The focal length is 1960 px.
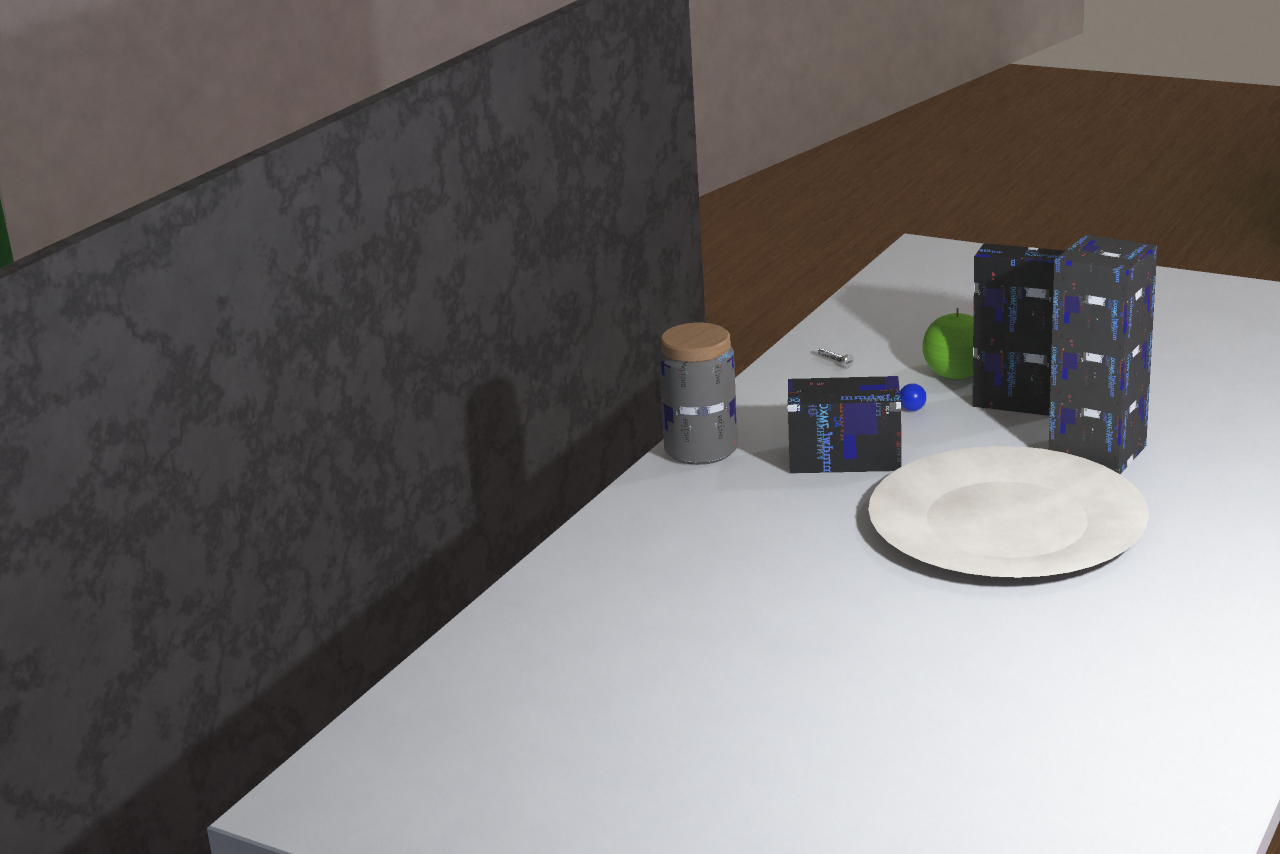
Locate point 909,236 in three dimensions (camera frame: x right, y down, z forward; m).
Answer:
(0.357, -0.253, 2.606)

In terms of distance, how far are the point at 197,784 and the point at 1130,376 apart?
102.9 centimetres

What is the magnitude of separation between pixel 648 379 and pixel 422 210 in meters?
0.618

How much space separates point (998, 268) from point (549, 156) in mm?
625

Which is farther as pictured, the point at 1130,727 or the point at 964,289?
the point at 964,289

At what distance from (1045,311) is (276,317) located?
2.606ft

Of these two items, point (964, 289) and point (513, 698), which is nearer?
point (513, 698)

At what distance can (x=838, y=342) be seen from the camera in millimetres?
2307

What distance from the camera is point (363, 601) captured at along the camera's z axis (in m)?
2.220

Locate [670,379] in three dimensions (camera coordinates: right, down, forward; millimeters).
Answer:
(31, -49, 2009)

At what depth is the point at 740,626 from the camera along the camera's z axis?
1755 mm

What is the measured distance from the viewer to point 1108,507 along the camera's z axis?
1.887 metres

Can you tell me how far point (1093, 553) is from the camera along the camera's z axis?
1.806 m

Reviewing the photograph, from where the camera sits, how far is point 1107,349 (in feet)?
6.272

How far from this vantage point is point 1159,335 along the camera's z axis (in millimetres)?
2267

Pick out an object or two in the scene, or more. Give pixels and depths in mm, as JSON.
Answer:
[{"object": "box", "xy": [844, 424], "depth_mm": 1985}]

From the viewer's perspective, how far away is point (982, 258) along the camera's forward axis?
6.725 ft
